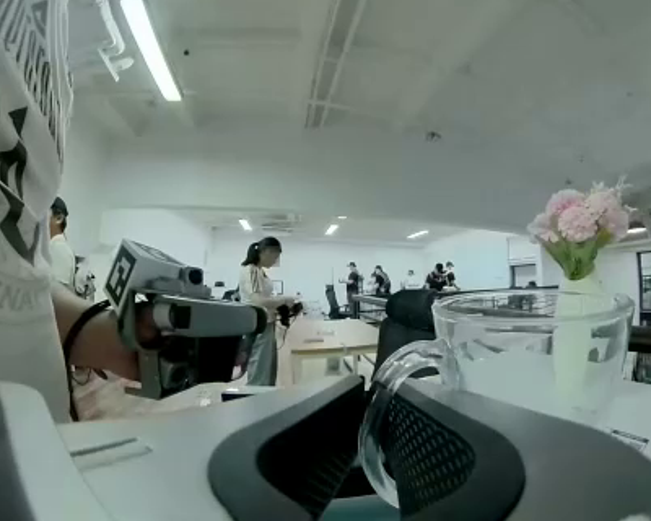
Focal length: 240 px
Question: Check the photo: how much farther is the surface at column 230, row 109 than the surface at column 230, row 323? No need to be exact. Say it as you would aloud.
Answer: Two hundred seventy-four centimetres

Question: How much distance lies between the surface at column 230, row 323 and the surface at column 461, row 199, point to point? No need to be exact. Say it as you would aloud.
Answer: Four hundred six centimetres

Question: I'm checking: the surface at column 461, row 199 further than 170 centimetres from the camera? Yes or no?
Answer: Yes

